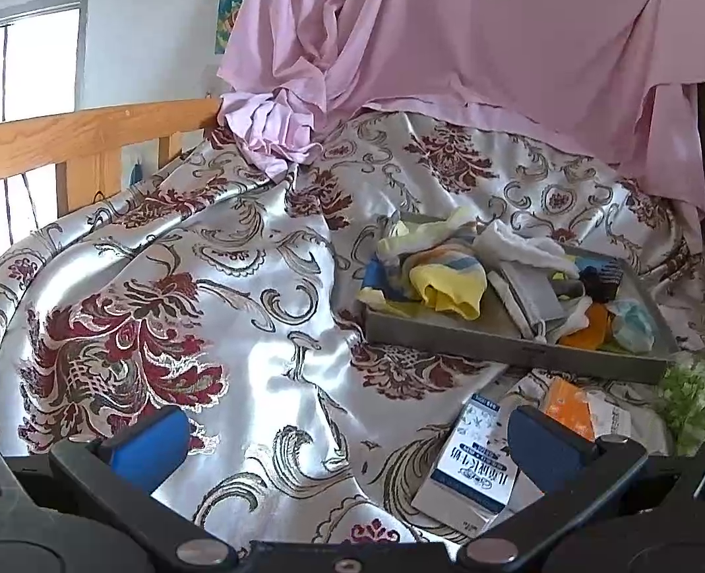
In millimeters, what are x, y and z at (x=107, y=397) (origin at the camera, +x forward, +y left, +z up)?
(265, 146, -66)

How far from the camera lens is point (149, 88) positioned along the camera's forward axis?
1.29 meters

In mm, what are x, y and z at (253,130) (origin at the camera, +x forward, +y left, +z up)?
(840, 176, 279)

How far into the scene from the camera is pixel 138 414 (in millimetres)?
273

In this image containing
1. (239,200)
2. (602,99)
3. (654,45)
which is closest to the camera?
(239,200)

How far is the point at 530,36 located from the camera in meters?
1.02

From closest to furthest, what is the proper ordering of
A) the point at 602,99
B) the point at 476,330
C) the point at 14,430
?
the point at 14,430, the point at 476,330, the point at 602,99

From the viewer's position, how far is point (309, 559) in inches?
2.35

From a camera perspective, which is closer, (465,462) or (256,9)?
(465,462)

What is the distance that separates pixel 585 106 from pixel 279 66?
756mm

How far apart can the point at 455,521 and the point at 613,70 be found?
1.15 meters

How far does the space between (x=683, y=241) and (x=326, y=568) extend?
0.93 m

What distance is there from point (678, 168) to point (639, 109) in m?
0.19

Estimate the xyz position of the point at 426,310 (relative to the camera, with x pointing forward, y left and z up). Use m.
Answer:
(0.499, -0.075, -0.025)

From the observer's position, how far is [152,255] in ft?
1.32

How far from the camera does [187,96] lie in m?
1.28

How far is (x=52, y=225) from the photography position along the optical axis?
407mm

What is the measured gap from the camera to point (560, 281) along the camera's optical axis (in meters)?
0.54

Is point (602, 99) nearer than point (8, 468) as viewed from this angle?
No

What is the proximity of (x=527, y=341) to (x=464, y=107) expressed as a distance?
1.967ft

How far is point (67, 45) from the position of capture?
1287 mm

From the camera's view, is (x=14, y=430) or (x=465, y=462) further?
(x=465, y=462)

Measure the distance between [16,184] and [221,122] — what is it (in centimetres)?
132.1
